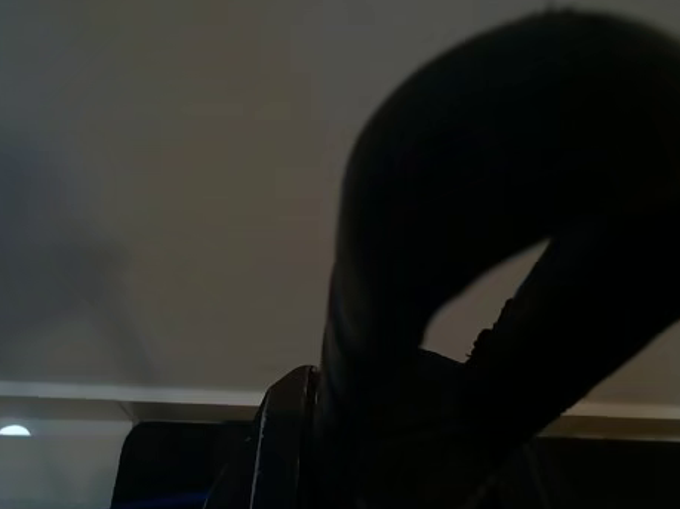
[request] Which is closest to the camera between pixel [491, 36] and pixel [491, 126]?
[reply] pixel [491, 126]
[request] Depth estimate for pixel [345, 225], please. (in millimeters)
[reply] 54 millimetres
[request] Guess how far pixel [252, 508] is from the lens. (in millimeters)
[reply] 66 millimetres
